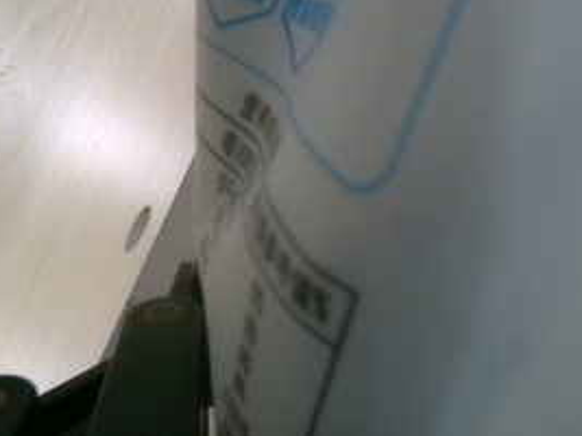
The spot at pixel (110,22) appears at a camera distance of 9in.
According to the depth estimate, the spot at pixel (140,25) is 11in from the camera.
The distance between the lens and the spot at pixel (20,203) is 10in.
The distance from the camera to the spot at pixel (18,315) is 12in.
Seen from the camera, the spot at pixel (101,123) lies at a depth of 11in.
